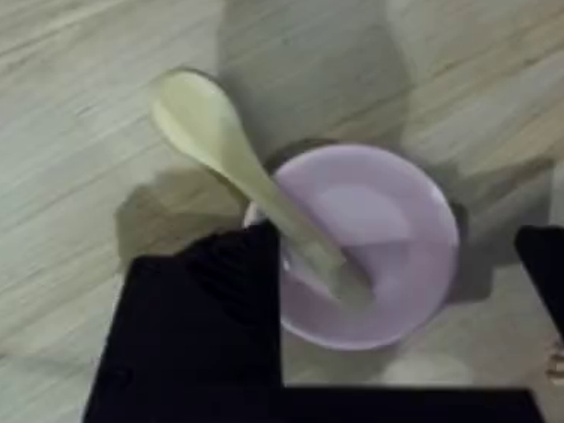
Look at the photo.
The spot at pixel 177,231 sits 21 centimeters from the camera.
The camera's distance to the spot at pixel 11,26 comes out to 17 centimeters.
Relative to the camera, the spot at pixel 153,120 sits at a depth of 19 centimeters.
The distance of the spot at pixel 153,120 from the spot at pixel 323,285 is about 9 centimeters.
